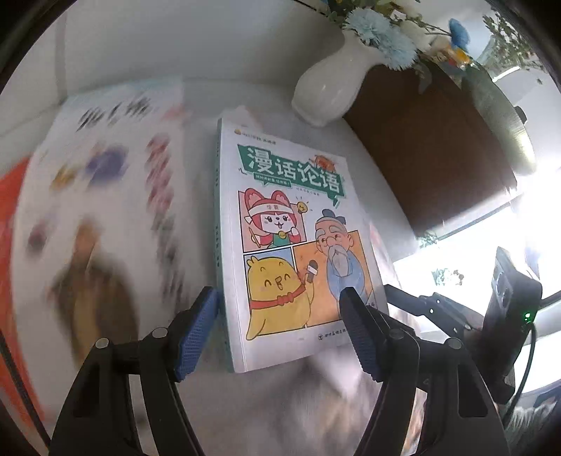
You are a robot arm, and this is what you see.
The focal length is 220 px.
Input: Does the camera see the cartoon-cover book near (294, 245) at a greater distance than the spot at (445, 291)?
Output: no
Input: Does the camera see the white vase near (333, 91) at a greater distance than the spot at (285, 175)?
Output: yes
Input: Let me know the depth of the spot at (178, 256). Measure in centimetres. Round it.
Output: 13 cm
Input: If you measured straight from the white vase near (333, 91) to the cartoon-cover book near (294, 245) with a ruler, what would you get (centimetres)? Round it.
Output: 25 cm
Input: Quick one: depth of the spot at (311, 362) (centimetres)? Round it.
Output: 16 cm
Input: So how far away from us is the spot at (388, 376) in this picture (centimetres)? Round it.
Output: 5 cm
